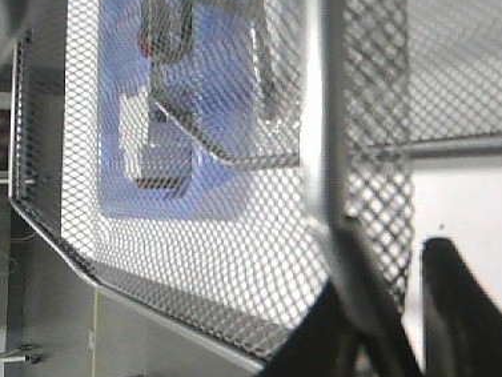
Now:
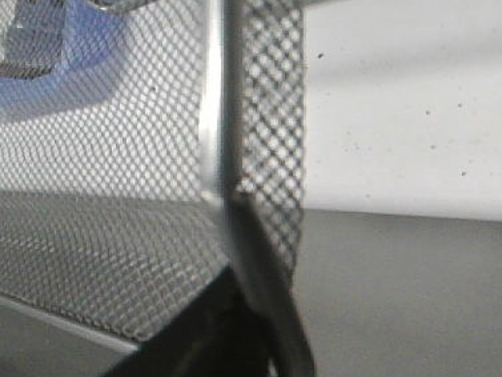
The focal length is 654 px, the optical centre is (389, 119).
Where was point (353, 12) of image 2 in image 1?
[475, 189]
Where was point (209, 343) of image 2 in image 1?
on the gripper
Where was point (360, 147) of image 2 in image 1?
hidden
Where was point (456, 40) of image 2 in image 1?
out of view
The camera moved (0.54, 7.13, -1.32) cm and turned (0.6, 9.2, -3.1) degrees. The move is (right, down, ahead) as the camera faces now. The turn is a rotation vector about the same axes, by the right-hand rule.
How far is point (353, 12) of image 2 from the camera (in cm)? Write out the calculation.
In image 1: (475, 189)
Lens distortion: small
Corrected for the turn = (475, 189) rotated by (-0.6, -9.2, 3.1) degrees = (366, 197)
Shift in y = 197 - 12 = 185 px
Pixels from centre = 197 - 119 = 78 px
Depth = (focal length * move down - pixels from centre * move ahead) / shift = (654 * 7.13 - 78 * (-1.32)) / 185 = (4663.02 - (-102.96)) / 185 = 4765.98 / 185 = 25.8 cm
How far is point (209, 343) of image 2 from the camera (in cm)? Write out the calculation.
In image 1: it moves with the camera, so can't triangulate
Depth ~ 8.4 cm
